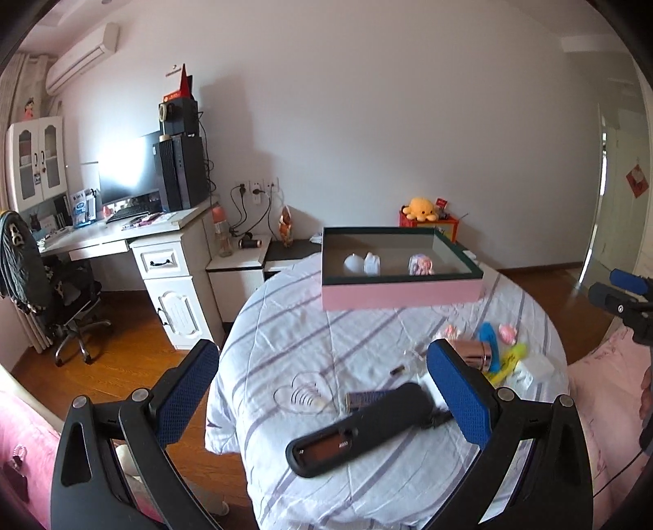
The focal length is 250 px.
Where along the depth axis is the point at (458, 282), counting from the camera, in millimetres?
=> I'd estimate 374 mm.
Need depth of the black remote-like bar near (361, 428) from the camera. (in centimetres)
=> It's about 19.6 cm away.
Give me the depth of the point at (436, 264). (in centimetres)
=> Its depth is about 51.6 cm.
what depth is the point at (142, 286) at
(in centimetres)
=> 165.1 cm.
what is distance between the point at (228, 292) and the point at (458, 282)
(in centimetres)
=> Somewhere around 114.3 cm.
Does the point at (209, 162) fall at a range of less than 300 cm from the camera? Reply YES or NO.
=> YES
